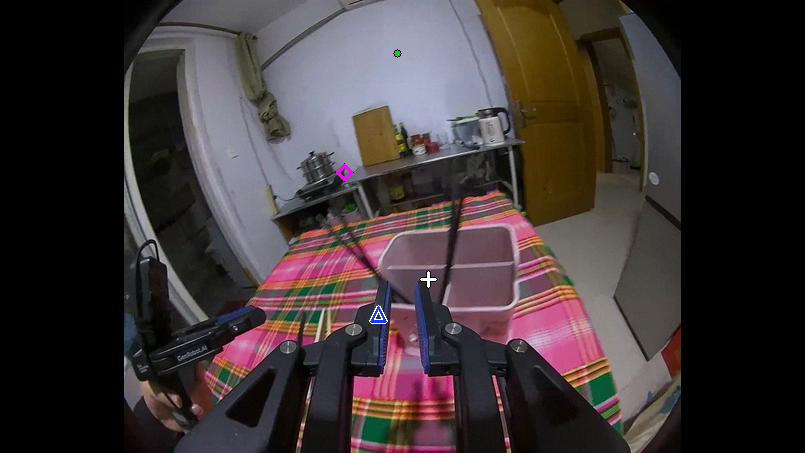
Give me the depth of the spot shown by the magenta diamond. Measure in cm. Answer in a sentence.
From the lens, the spot shown by the magenta diamond is about 171cm away.
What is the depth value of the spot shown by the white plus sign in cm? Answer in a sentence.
The camera's distance to the spot shown by the white plus sign comes out to 24cm.
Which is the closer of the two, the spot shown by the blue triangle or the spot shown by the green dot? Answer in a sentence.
Looking at the spot shown by the blue triangle and the spot shown by the green dot, the camera sits closer to the spot shown by the blue triangle.
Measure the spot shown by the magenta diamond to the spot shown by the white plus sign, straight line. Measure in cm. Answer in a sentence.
A straight line from the spot shown by the magenta diamond to the spot shown by the white plus sign would be 165cm long.
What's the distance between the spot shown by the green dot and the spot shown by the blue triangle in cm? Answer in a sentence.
The actual distance between the spot shown by the green dot and the spot shown by the blue triangle is close to 183cm.
